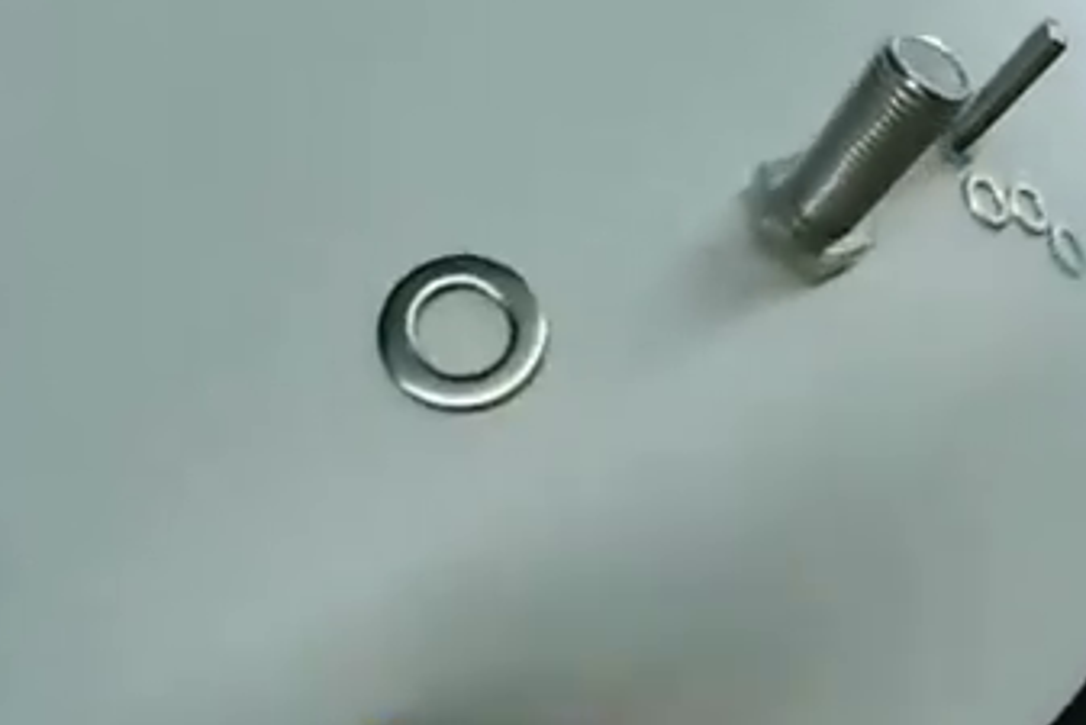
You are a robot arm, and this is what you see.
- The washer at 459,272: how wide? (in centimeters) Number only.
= 3.7
